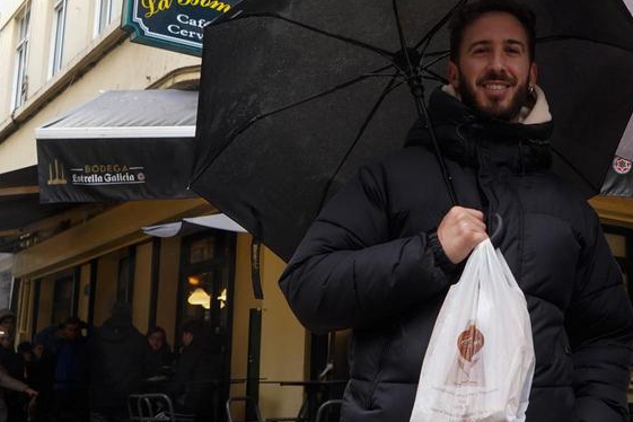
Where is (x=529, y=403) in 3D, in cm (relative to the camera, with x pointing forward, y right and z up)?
(228, 49, -44)

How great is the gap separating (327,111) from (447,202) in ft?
2.10

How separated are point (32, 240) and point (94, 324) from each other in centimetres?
173

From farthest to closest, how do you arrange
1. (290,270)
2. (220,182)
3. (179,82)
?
1. (179,82)
2. (220,182)
3. (290,270)

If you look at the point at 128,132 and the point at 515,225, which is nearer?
the point at 515,225

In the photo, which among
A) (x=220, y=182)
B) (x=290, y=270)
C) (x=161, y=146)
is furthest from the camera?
(x=161, y=146)

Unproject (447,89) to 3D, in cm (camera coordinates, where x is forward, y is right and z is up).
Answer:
(268, 35, 33)

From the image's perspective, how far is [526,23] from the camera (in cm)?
266

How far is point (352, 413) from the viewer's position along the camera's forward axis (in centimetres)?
237

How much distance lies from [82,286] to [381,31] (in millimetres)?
14903

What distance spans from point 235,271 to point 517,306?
31.5ft

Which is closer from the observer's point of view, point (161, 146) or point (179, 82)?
point (161, 146)

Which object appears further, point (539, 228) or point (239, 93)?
point (239, 93)

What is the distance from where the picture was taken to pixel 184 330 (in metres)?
12.0

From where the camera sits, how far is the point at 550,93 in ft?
9.90

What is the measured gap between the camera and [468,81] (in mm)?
2607

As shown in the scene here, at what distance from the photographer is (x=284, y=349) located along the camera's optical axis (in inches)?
425

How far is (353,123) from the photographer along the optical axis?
3027mm

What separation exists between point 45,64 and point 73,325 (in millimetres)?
6172

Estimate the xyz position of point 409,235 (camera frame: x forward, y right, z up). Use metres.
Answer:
(2.49, 0.23, -0.06)

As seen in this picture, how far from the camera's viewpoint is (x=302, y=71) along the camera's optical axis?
293 centimetres

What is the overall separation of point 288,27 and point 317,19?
0.28 feet

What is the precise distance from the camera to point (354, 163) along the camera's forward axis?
3.04 m
